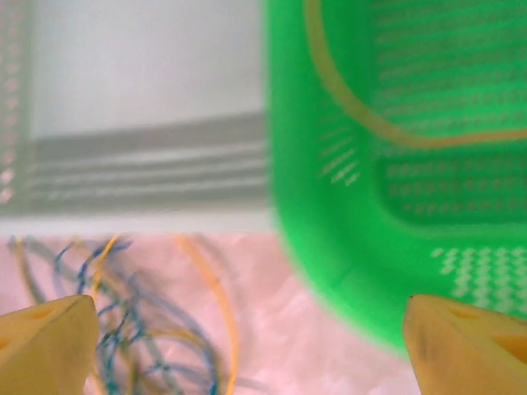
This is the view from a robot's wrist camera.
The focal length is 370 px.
Sideways distance, fingertips to the bright green basket seen at column 324, row 227? Roughly is fine. -> 3 cm to the right
How far must you still advance to be level with the bright green basket seen at column 324, row 227? Roughly is fine. -> 5 cm
